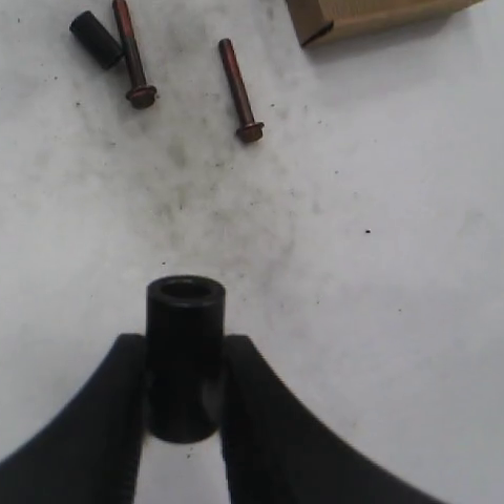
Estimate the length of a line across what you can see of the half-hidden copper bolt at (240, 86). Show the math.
True size: about 6.7 cm
Endpoints: (233, 48), (252, 141)
Size in pixels = sqrt((252 - 233)^2 + (141 - 48)^2) = 95 px
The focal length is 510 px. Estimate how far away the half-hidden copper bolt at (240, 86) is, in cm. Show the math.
Distance from the camera = focal length * true size / size in pixels = 510 * 6.7 / 95 = 36.0 cm
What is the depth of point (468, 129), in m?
0.419
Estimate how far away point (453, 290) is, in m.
0.401
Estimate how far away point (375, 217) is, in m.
0.387
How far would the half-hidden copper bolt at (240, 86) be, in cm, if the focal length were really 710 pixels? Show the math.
Distance from the camera = focal length * true size / size in pixels = 710 * 6.7 / 95 = 50.1 cm
